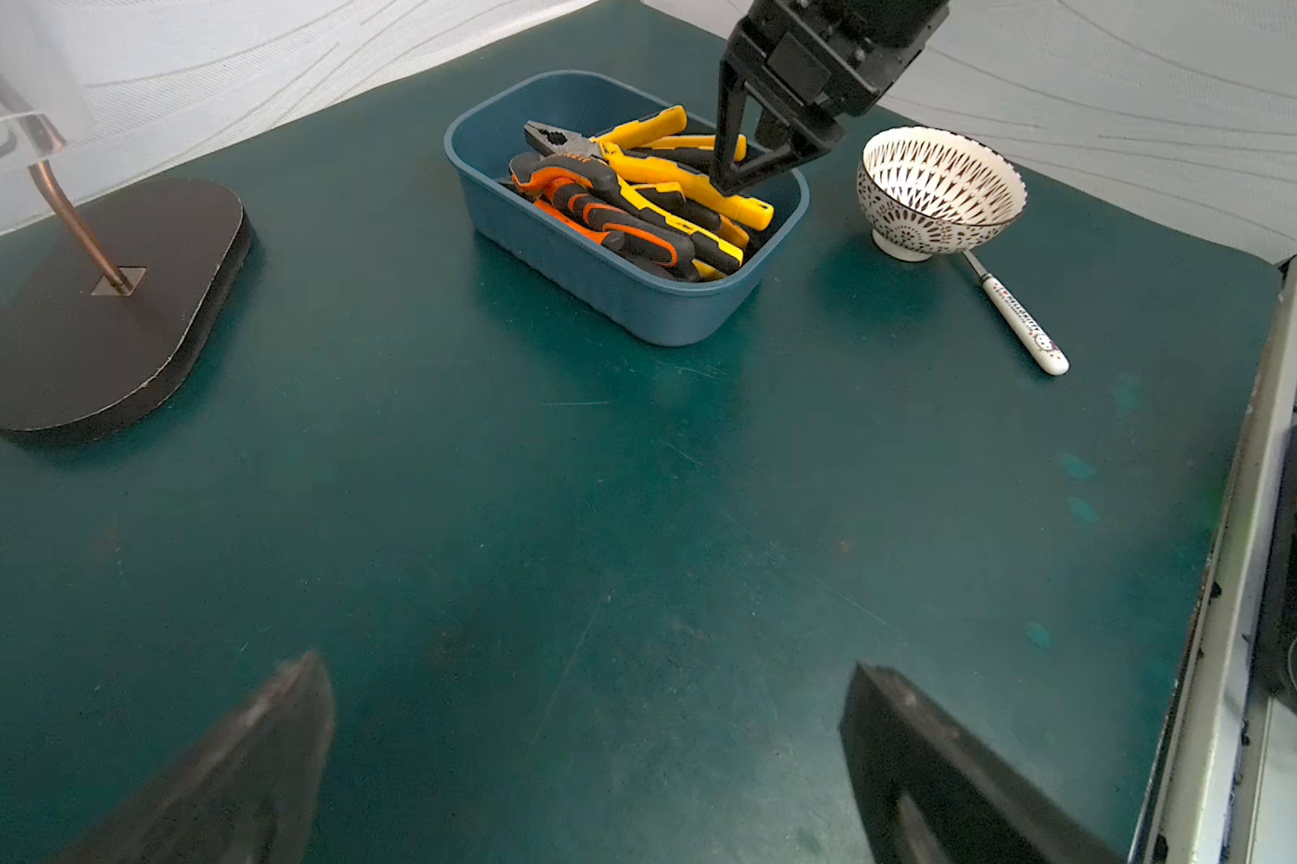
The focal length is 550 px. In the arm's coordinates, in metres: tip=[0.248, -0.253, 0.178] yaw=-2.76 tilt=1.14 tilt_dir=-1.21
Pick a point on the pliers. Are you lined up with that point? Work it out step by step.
Pliers: pixel (641, 173)
Going straight down, the gripper lands at: (571, 784)
Gap right in the image ~ 0.040 m
Gap up in the image ~ 0.305 m
Image right, in the arm's axes = (cos(yaw), sin(yaw)) = (cos(-2.76), sin(-2.76)) = (-0.928, -0.372)
Image up, in the arm's axes = (-sin(yaw), cos(yaw)) = (0.372, -0.928)
Move = gap right * image right + gap up * image up = 0.040 * (-0.928, -0.372) + 0.305 * (0.372, -0.928) = (0.076, -0.298) m
Goal = tip + move = (0.248, -0.253) + (0.076, -0.298) = (0.324, -0.551) m
Distance to move = sqrt(0.076**2 + (-0.298)**2) = 0.308 m
Lined up (within 0.02 m)? 0.308 >= 0.02, so no
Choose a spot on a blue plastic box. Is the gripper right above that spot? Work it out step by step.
Blue plastic box: pixel (576, 280)
Going straight down, the gripper lands at: (571, 784)
Gap right in the image ~ 0.000 m
Gap up in the image ~ 0.258 m
Image right, in the arm's axes = (cos(yaw), sin(yaw)) = (cos(-2.76), sin(-2.76)) = (-0.928, -0.372)
Image up, in the arm's axes = (-sin(yaw), cos(yaw)) = (0.372, -0.928)
Move = gap right * image right + gap up * image up = 0.000 * (-0.928, -0.372) + 0.258 * (0.372, -0.928) = (0.096, -0.239) m
Goal = tip + move = (0.248, -0.253) + (0.096, -0.239) = (0.344, -0.492) m
Distance to move = sqrt(0.096**2 + (-0.239)**2) = 0.258 m
Lined up (within 0.02 m)? 0.258 >= 0.02, so no
